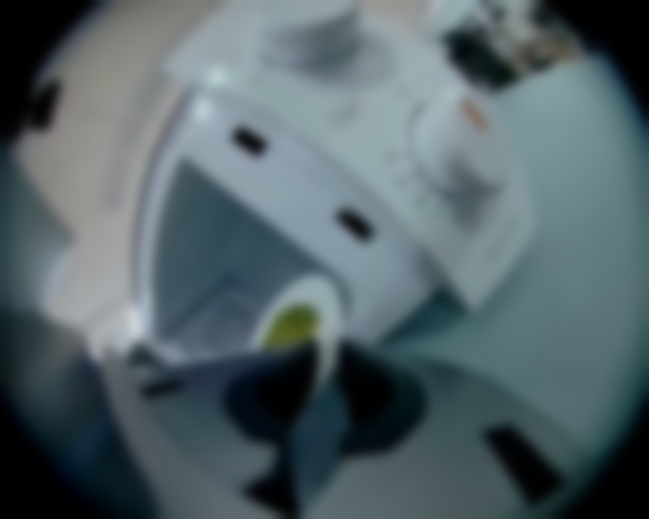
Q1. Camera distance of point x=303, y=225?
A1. around 3.4 inches

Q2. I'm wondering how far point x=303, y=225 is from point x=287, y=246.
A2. around 11.4 inches

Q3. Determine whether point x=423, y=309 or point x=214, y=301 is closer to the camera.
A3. point x=423, y=309

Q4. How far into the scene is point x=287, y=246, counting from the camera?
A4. around 14.3 inches

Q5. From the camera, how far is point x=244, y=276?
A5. around 15.6 inches

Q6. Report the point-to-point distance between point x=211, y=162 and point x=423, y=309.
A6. around 7.8 inches

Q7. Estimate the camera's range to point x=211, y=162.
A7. around 2.8 inches

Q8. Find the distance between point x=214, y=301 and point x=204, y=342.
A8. around 3.9 inches

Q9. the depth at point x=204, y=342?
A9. around 9.3 inches

